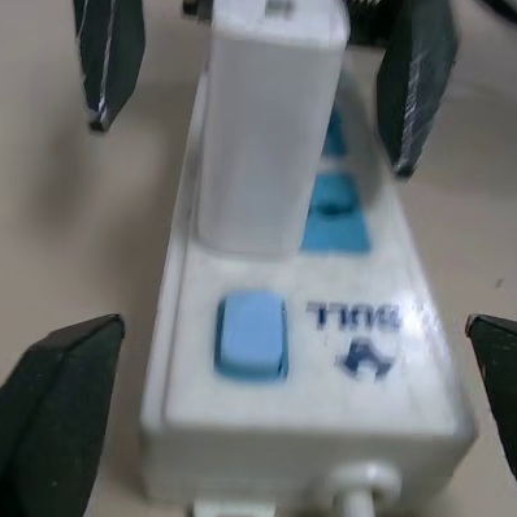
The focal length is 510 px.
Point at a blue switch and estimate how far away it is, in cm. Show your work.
Location: (250, 353)
Edges: (217, 336), (286, 336)
Size in pixels = 286 - 217 = 69 px
Actual size ≈ 1.3 cm
Distance from the camera = focal length × actual size / size in pixels = 510 × 1.3 / 69 = 9.6 cm
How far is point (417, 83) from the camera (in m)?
0.121
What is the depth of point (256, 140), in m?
0.096
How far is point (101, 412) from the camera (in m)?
0.094
